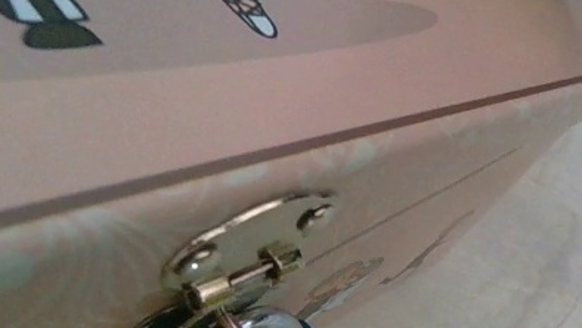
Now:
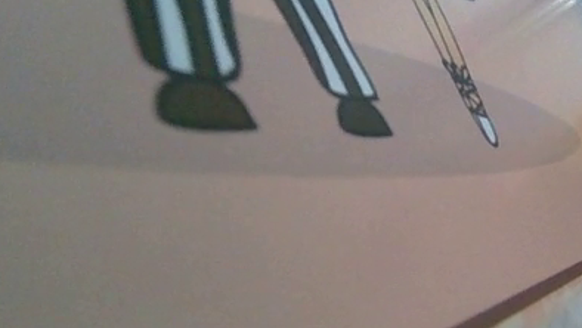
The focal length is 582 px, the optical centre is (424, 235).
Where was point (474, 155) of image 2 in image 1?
moved
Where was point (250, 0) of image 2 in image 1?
out of view
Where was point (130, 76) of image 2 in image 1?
out of view
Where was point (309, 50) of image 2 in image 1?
moved
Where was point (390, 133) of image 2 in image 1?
moved
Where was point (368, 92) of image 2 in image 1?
moved
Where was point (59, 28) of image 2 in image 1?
out of view
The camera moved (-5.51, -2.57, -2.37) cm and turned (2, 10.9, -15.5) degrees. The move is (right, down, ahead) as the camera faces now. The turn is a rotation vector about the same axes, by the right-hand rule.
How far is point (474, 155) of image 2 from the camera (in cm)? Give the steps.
Same point in image 1: it moved, so can't triangulate
Estimated depth ≈ 9.2 cm
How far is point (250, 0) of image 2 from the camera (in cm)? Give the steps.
Same point in image 1: out of view, so can't triangulate
Estimated depth ≈ 6.9 cm
